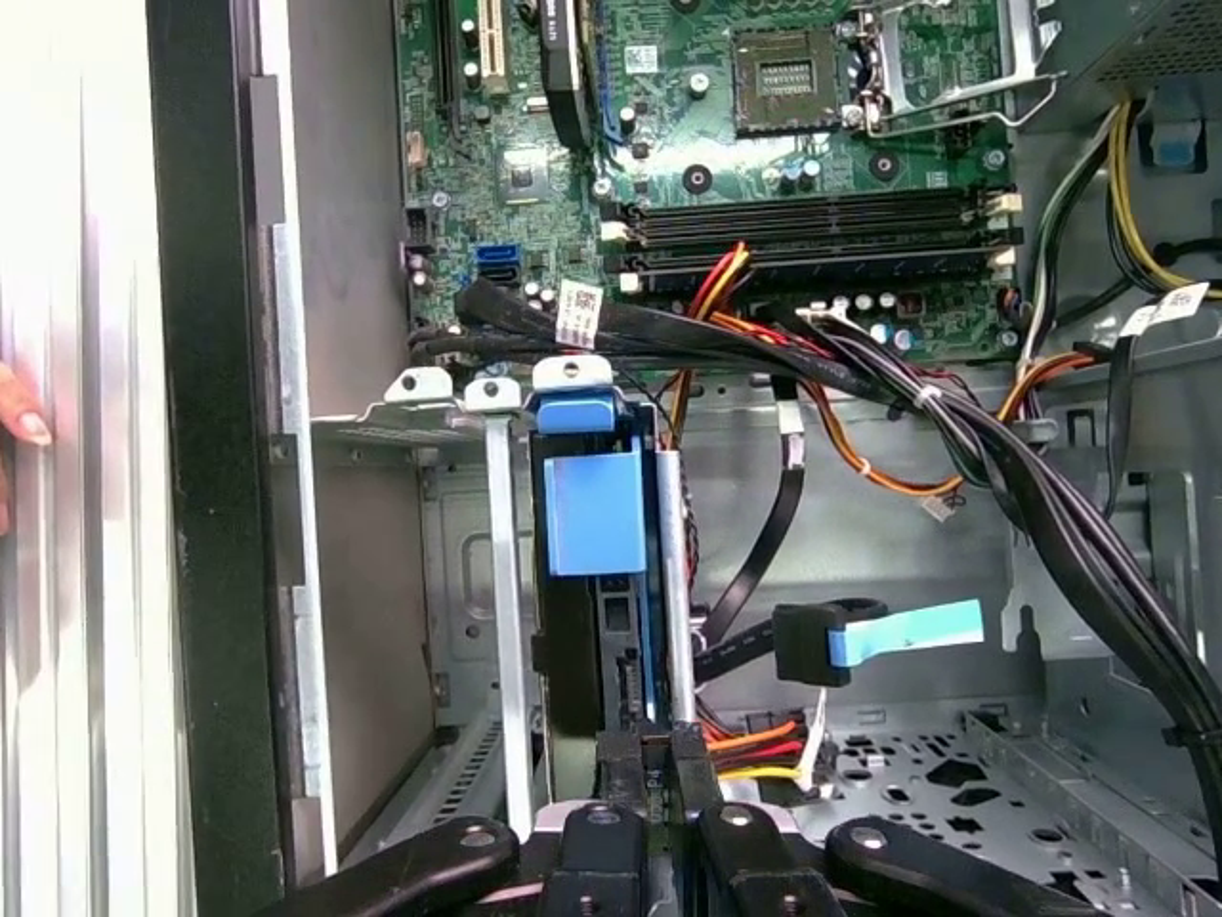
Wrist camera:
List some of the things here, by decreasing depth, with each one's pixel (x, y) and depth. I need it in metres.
green motherboard: [711, 121]; 0.304 m
metal CPU socket: [783, 81]; 0.302 m
black memory slot: [797, 211]; 0.297 m
black memory slot: [917, 199]; 0.296 m
black memory slot: [919, 226]; 0.294 m
black memory slot: [663, 274]; 0.285 m
orange wire: [1053, 367]; 0.272 m
orange wire: [732, 262]; 0.237 m

